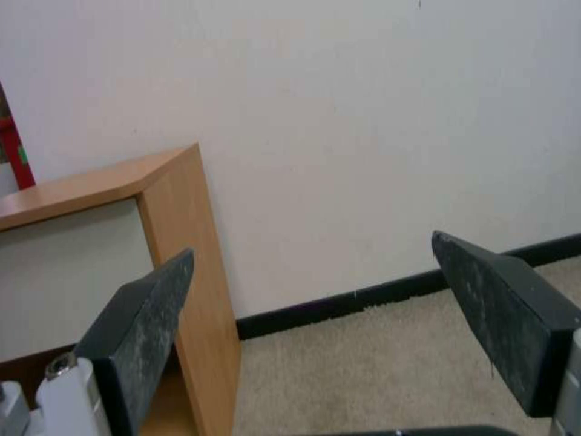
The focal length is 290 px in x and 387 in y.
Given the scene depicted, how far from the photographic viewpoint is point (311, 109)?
0.75 metres

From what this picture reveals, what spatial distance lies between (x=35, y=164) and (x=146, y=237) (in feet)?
1.76

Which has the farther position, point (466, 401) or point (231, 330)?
point (231, 330)

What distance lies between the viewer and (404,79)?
75.2 cm

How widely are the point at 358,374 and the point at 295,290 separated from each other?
0.24 metres

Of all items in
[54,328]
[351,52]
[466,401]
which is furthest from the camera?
[351,52]

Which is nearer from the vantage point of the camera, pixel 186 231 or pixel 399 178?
pixel 186 231

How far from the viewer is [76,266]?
427 mm

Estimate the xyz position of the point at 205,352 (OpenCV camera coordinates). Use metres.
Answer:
(-0.160, 0.187, 0.552)

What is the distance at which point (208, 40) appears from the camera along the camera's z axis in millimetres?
694

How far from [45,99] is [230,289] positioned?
22.26 inches

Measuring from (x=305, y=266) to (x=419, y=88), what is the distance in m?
0.46

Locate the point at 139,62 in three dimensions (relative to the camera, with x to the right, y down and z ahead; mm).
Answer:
(-356, -275, 691)

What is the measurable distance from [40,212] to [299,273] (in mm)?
593

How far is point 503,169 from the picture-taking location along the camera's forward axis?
0.82 m

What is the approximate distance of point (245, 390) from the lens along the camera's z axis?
0.73 meters

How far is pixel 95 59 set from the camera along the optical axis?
68.2 cm

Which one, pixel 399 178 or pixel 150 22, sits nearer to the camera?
pixel 150 22

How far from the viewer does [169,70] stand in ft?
2.30

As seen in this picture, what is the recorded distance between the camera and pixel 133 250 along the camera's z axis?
42.3 cm

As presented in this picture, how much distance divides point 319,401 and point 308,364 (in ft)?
0.32

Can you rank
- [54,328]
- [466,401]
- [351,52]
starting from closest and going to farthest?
[54,328] → [466,401] → [351,52]

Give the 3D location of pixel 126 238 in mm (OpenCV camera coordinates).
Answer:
(-233, 20, 418)
